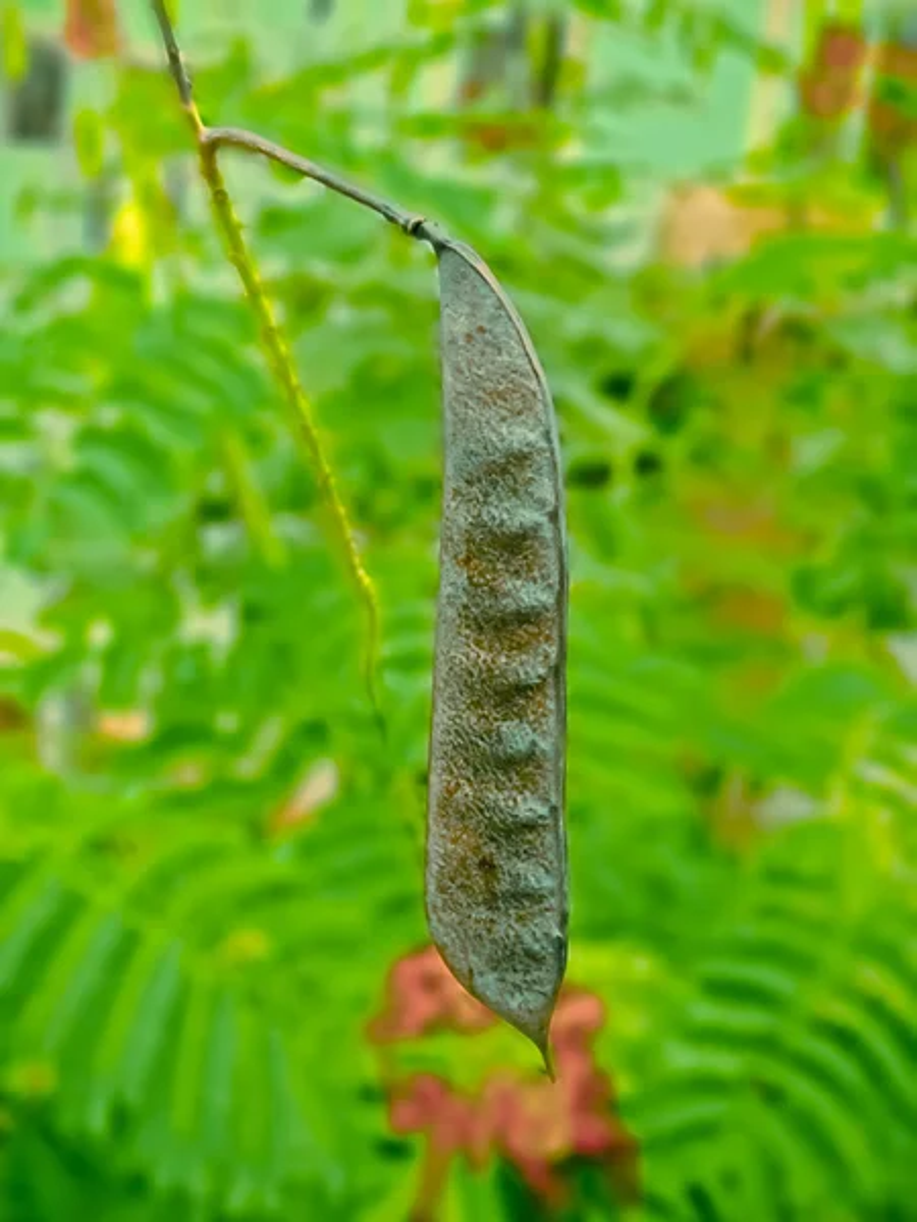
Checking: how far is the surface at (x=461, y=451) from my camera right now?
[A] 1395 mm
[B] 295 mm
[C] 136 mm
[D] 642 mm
B
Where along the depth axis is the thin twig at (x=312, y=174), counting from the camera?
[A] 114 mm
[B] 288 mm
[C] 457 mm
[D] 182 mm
B
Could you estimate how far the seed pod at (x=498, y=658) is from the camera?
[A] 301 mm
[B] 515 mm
A
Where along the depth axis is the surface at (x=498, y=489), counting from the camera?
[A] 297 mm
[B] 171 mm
A
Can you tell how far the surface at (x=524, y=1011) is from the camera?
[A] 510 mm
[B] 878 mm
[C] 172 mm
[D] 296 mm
D
